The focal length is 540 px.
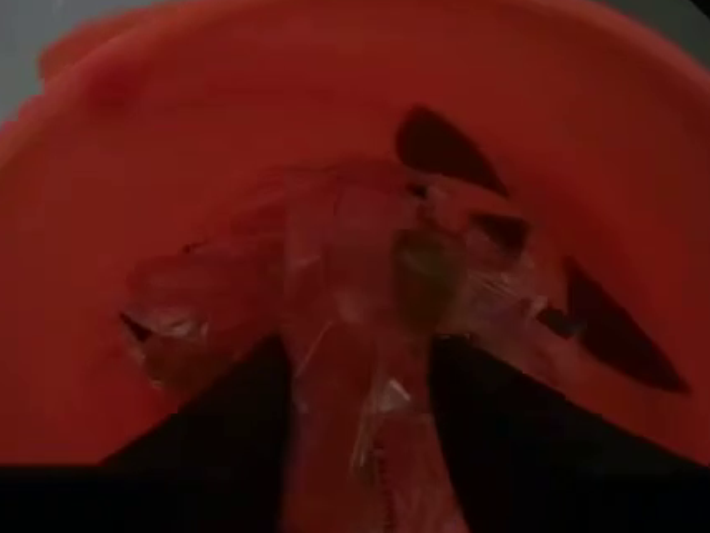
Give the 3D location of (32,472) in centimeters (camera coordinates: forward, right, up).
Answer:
(3.4, -2.1, -1.3)

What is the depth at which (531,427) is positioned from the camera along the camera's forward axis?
0.070 meters

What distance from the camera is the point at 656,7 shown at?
121.6 centimetres

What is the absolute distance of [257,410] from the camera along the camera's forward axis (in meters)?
0.072

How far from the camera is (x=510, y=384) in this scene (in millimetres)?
83

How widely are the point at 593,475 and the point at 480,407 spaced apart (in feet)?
0.079

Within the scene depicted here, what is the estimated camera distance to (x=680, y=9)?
1.236 metres

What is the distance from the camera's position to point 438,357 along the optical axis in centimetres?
10.0

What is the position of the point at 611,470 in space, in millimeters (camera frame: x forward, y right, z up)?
(58, 27, -21)

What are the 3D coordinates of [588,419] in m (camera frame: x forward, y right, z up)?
(0.072, 0.030, -0.020)

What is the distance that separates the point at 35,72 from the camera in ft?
0.553

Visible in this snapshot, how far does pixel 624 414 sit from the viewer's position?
115 millimetres

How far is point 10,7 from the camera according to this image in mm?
168
